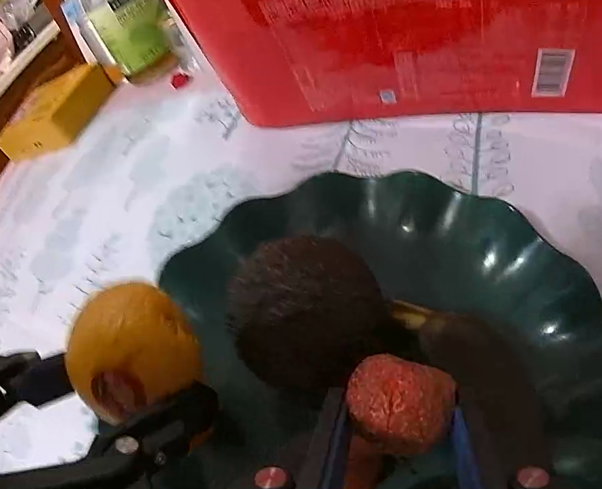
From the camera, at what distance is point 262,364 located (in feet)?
0.468

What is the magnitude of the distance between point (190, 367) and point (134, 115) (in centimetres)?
33.2

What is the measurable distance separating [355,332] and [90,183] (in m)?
0.324

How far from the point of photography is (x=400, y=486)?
13.9cm

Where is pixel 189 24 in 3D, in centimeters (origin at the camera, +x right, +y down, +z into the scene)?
(-7.3, -13.0, 21.6)

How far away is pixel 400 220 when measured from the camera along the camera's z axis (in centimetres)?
19.3

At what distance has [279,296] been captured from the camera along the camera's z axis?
0.457 feet

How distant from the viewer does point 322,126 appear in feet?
0.917

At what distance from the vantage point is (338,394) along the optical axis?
108 mm

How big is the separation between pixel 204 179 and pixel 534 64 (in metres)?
0.226

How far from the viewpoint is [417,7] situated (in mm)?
179

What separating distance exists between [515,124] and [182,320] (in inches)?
8.66

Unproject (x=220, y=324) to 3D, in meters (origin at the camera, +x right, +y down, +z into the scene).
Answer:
(-0.042, 0.039, 0.207)

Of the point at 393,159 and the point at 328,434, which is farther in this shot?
the point at 393,159

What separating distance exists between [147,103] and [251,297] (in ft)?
1.116

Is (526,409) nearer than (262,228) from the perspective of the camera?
Yes

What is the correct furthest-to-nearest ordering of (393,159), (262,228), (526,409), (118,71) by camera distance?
(118,71) → (393,159) → (262,228) → (526,409)

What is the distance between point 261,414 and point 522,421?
0.370ft

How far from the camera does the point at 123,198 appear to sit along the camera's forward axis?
1.045 feet

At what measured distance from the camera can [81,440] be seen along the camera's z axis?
21.2 centimetres

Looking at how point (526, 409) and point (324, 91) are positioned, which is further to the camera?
point (324, 91)

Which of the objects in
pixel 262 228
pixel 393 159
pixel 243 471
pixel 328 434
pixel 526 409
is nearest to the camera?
pixel 328 434

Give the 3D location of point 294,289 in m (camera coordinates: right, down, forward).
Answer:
(-0.002, 0.015, 0.139)
